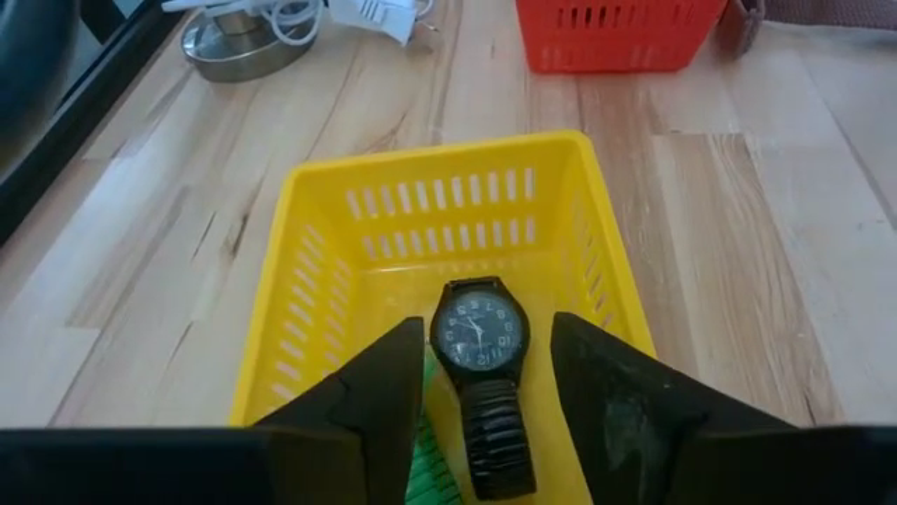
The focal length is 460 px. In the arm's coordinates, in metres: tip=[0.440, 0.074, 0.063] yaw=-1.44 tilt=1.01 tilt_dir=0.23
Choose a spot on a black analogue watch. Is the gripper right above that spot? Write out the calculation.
Black analogue watch: at (481, 324)
Going straight down, the gripper lands at: (507, 403)
Offset right in the image ≈ -0.007 m
Offset up in the image ≈ 0.031 m
Image right, in the arm's axes = (cos(yaw), sin(yaw)) = (cos(-1.44), sin(-1.44)) = (0.130, -0.991)
Image up, in the arm's axes = (-sin(yaw), cos(yaw)) = (0.991, 0.130)
Move = offset right × image right + offset up × image up = -0.007 × (0.130, -0.991) + 0.031 × (0.991, 0.130) = (0.030, 0.011) m
Target = tip + move = (0.440, 0.074) + (0.030, 0.011) = (0.470, 0.085) m
Length of the move = √(0.030² + 0.011²) = 0.032 m
Lined up (within 0.02 m)? 0.032 ≥ 0.02, so no
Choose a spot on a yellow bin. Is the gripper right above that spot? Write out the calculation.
Yellow bin: at (400, 222)
Going straight down, the gripper lands at: (507, 403)
Offset right in the image ≈ -0.037 m
Offset up in the image ≈ 0.076 m
Image right, in the arm's axes = (cos(yaw), sin(yaw)) = (cos(-1.44), sin(-1.44)) = (0.130, -0.991)
Image up, in the arm's axes = (-sin(yaw), cos(yaw)) = (0.991, 0.130)
Move = offset right × image right + offset up × image up = -0.037 × (0.130, -0.991) + 0.076 × (0.991, 0.130) = (0.071, 0.047) m
Target = tip + move = (0.440, 0.074) + (0.071, 0.047) = (0.511, 0.121) m
Length of the move = √(0.071² + 0.047²) = 0.085 m
Lined up (within 0.02 m)? 0.085 ≥ 0.02, so no
